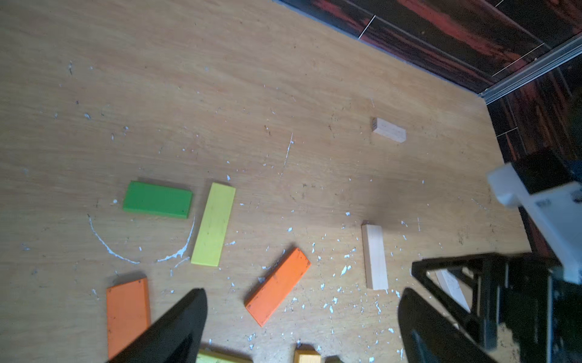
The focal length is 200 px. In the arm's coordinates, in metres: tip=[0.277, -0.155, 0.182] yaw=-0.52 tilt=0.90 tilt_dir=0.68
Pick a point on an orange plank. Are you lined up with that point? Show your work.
Orange plank: pixel (277, 286)
Going straight down, the gripper lands at: (237, 276)
Gap right in the image: about 0.046 m
Gap up in the image: about -0.010 m
Image right, in the arm's axes = (cos(yaw), sin(yaw)) = (cos(-0.52), sin(-0.52)) = (0.868, -0.497)
Image up, in the arm's axes = (-sin(yaw), cos(yaw)) = (0.497, 0.868)
Move = gap right * image right + gap up * image up = 0.046 * (0.868, -0.497) + (-0.010) * (0.497, 0.868) = (0.035, -0.032) m
New position = tip + move = (0.277, -0.155) + (0.035, -0.032) = (0.312, -0.187) m
Length of the move = sqrt(0.035^2 + (-0.032)^2) = 0.047 m
Lined up (within 0.02 m)? 0.047 >= 0.02, so no
